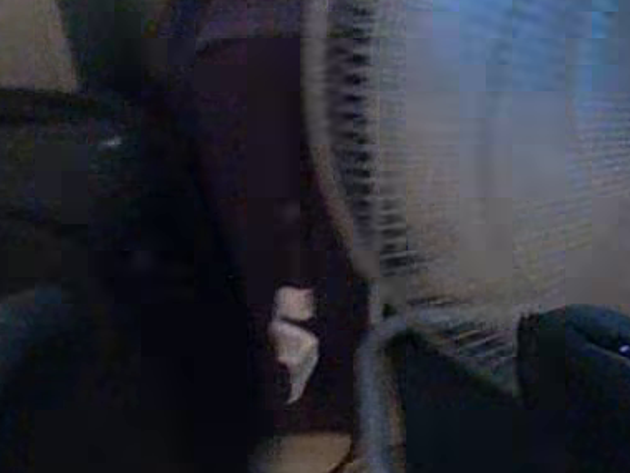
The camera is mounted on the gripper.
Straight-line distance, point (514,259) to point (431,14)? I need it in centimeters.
13.9 cm
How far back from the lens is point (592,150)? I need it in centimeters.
34.0 cm
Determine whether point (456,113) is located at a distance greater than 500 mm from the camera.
No
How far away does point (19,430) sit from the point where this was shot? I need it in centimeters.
7.2 cm
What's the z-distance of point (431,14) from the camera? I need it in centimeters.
32.7 cm
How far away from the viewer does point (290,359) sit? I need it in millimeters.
837 mm
